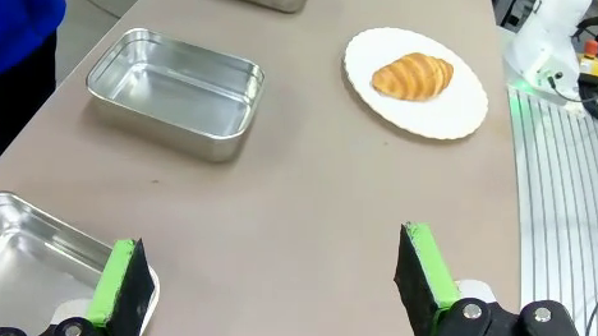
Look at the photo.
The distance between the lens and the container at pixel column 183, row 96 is 564 mm.
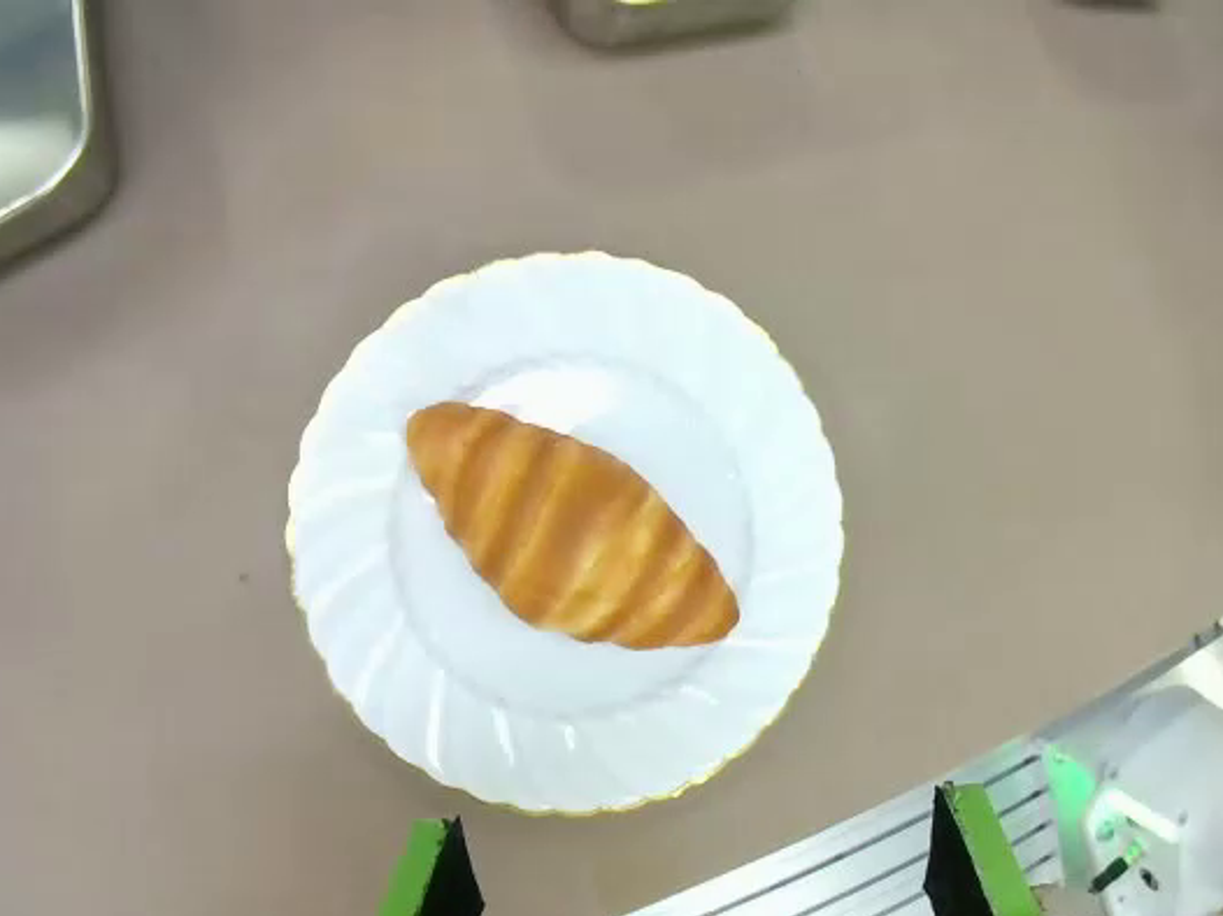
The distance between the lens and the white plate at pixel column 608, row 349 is 341 mm.
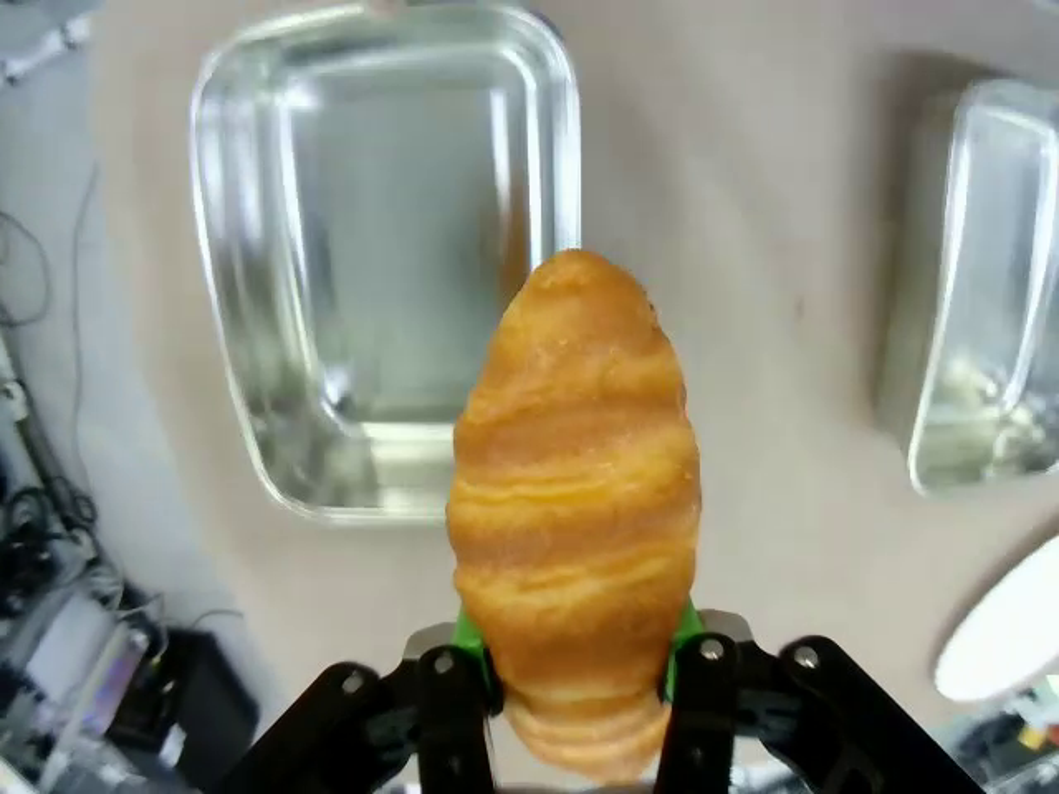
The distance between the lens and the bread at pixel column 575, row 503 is 104 mm.
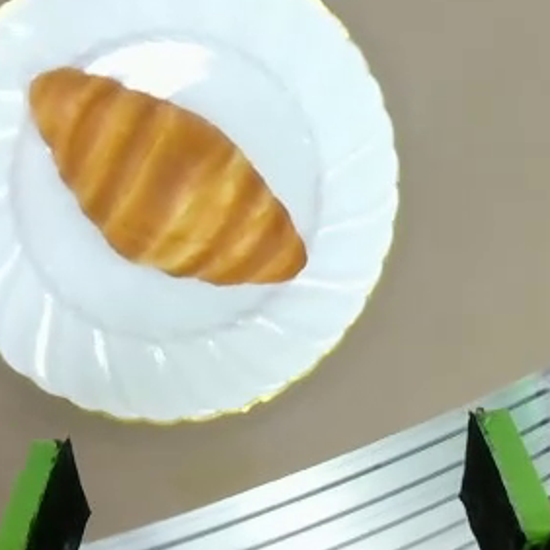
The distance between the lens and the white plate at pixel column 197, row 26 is 321 mm.
